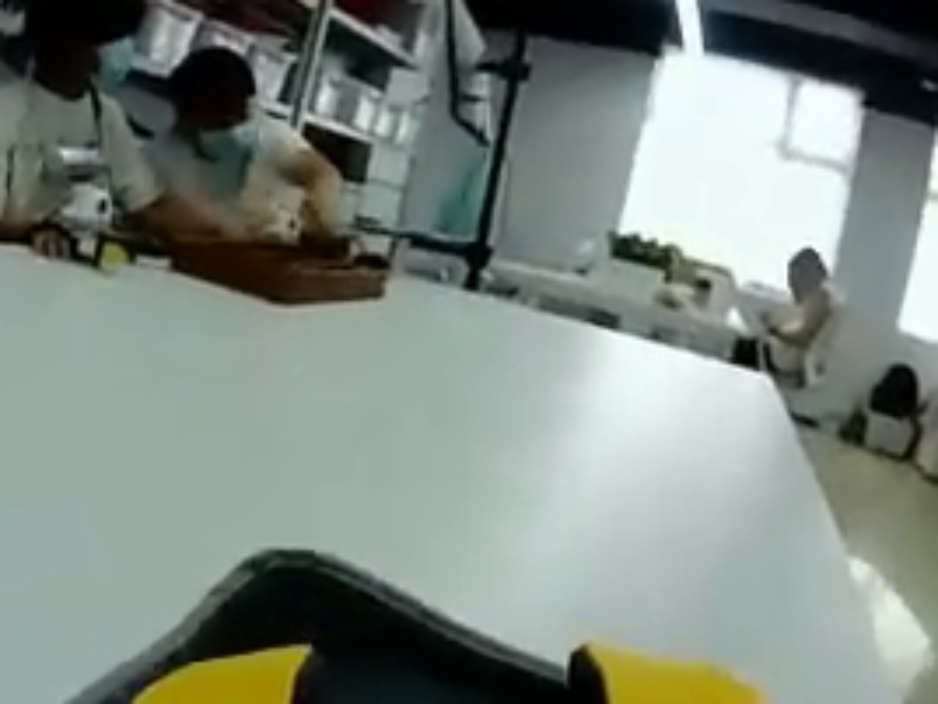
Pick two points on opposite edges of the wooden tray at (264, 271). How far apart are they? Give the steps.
Actual size: about 37.0 cm
Opposite edges: (172, 260), (383, 286)
Size in the image = sqrt((383 - 172)^2 + (286 - 260)^2) = 213 px
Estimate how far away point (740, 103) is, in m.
5.343
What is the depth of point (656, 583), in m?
0.430
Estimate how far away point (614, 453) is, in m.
0.700
